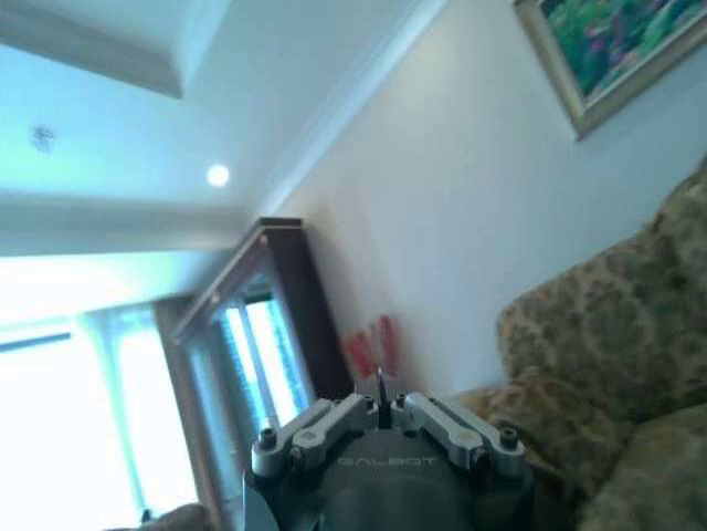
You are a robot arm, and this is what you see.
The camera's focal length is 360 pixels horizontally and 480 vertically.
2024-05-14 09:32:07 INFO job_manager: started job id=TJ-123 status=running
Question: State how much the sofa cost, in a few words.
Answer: Can't tell from the photo.

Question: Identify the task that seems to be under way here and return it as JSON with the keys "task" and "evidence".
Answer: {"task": "unclear", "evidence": "The gripper isn't visibly holding anything, and the tilted, blurry view shows only part of a room, so no particular task can be made out."}

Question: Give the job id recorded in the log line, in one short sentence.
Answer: The job id is TJ-123.

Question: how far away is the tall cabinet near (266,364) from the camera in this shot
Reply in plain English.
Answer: 2.71 meters.

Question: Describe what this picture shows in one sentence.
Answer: A tilted, slightly blurry view past a robot gripper shows a room with a patterned sofa, a framed picture on a pale wall, a dark cabinet with glass, and bright windows on the left.

